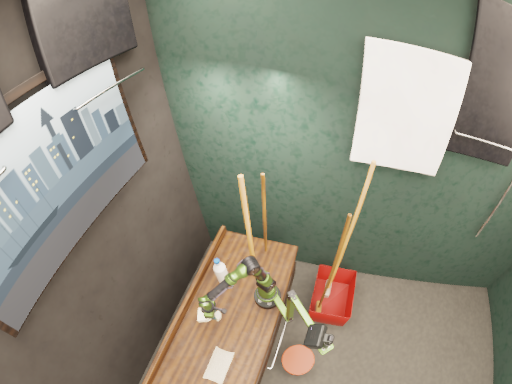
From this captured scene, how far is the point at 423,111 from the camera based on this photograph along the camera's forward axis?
3.613 feet

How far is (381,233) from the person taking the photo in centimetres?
190.7

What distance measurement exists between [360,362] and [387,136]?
1.866 metres

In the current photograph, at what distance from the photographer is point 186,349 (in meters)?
1.278

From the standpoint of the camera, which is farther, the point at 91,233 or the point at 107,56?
the point at 91,233

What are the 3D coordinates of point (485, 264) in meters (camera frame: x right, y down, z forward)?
(2.302, 0.727, 1.702)

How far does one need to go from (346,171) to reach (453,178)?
782mm

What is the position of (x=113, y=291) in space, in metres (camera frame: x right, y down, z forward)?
(-0.958, 0.669, 1.413)

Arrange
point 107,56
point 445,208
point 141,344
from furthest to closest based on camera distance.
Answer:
point 141,344 > point 445,208 > point 107,56

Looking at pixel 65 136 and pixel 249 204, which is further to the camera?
pixel 249 204

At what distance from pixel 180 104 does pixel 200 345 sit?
63.54 inches

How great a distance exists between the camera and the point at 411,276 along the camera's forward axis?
2171mm

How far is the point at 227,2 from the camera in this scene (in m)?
1.096

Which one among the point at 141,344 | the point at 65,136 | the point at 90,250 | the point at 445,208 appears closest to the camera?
the point at 65,136

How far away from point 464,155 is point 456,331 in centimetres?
184.0

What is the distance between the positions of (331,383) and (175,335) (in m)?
1.370

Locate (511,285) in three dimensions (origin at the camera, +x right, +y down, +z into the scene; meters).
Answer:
(2.604, 0.953, 1.476)

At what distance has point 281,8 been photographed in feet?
3.449

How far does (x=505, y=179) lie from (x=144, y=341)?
10.202ft

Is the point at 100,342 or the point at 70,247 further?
the point at 100,342

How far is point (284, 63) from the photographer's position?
4.159 feet

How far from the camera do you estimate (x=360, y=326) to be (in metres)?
1.965

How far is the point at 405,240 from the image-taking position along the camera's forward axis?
186.7cm
